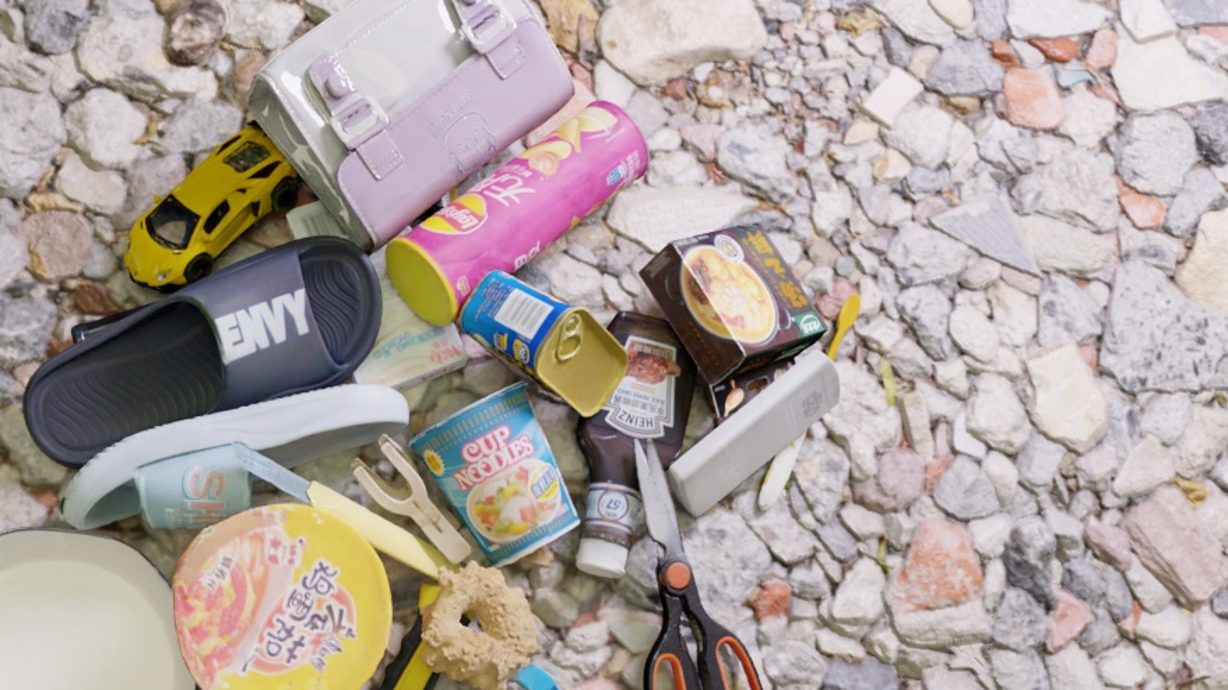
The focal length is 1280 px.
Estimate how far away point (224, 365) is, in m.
0.841
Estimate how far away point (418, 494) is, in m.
0.879
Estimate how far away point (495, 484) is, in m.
0.862
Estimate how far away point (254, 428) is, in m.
0.846
